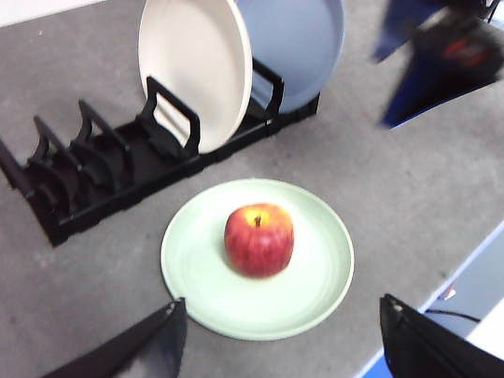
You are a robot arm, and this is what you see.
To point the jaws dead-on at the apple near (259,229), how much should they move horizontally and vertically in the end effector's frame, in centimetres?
2.3 centimetres to the left, then 7.2 centimetres down.
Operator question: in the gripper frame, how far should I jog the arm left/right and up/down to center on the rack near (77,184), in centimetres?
23.2 centimetres to the left, then 5.3 centimetres down.
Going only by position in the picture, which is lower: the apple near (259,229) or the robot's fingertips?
The robot's fingertips.
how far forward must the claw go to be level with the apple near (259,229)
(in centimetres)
25.8 centimetres.
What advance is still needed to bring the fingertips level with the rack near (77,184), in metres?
0.347 metres.
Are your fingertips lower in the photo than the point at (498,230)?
Yes.
